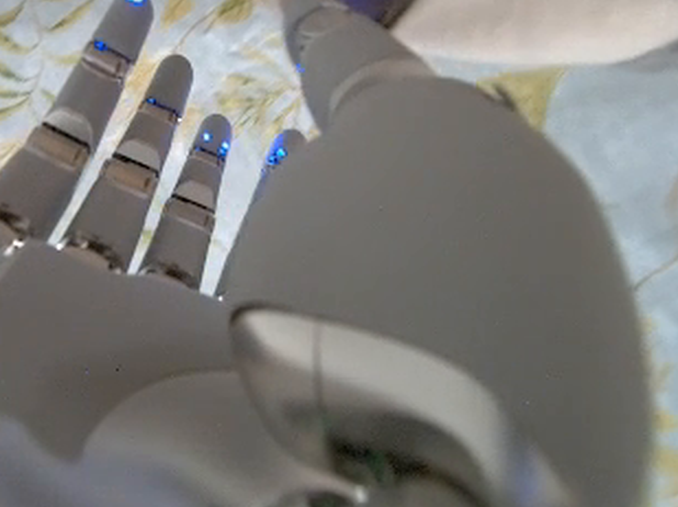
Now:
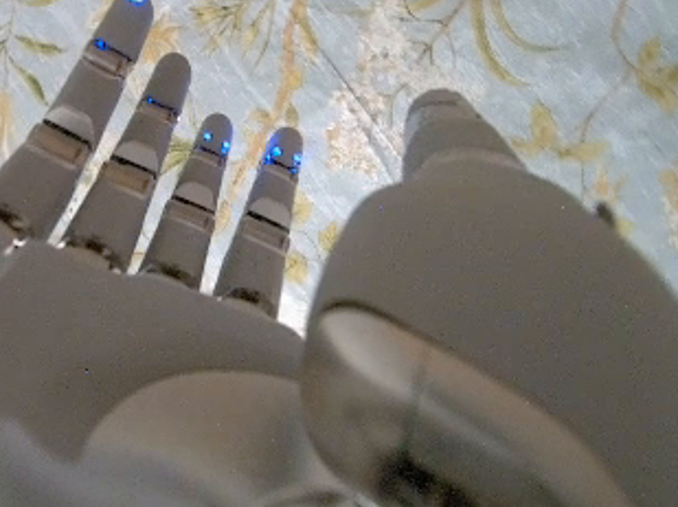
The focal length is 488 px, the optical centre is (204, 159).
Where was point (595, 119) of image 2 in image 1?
[641, 293]
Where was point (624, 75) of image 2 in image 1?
out of view
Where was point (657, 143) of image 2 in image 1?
out of view
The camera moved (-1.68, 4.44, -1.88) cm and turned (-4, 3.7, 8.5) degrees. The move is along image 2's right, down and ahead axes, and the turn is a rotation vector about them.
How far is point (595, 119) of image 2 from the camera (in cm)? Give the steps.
Same point in image 1: (641, 293)
Lens distortion: small, but non-square pixels can throw off triangulation
Depth ≈ 37.2 cm
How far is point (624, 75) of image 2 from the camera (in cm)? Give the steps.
Same point in image 1: out of view, so can't triangulate
Depth ≈ 36.2 cm
